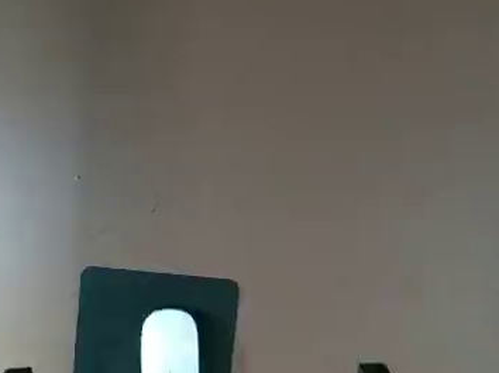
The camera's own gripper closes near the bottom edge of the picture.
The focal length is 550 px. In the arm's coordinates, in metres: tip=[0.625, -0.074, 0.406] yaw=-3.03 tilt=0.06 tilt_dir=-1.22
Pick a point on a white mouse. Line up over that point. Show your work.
White mouse: at (168, 328)
Spot straight below the gripper: (230, 208)
Gap right in the image ≈ -0.062 m
Gap up in the image ≈ -0.114 m
Image right, in the arm's axes = (cos(yaw), sin(yaw)) = (cos(-3.03), sin(-3.03)) = (-0.994, -0.111)
Image up, in the arm's axes = (-sin(yaw), cos(yaw)) = (0.111, -0.994)
Move = gap right × image right + gap up × image up = -0.062 × (-0.994, -0.111) + (-0.114) × (0.111, -0.994) = (0.049, 0.120) m
New position = tip + move = (0.625, -0.074) + (0.049, 0.120) = (0.674, 0.046) m
Length of the move = √(0.049² + 0.120²) = 0.130 m
Lined up before moving (within 0.02 m)? 0.130 ≥ 0.02, so no
